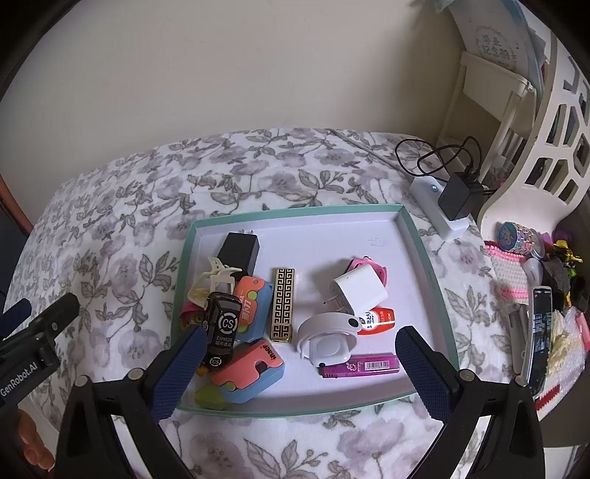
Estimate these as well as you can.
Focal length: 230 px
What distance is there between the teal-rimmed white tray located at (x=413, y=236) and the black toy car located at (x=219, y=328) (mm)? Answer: That's roughly 250 mm.
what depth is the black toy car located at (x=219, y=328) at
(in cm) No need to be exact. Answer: About 18 cm from the camera.
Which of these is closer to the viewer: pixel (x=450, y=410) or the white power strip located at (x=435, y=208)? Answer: Pixel (x=450, y=410) is closer to the camera.
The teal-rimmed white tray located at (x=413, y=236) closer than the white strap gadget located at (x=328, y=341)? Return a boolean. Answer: False
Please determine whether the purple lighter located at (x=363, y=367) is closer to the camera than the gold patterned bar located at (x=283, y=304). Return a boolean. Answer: True
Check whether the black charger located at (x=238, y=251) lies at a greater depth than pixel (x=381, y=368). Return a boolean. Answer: True
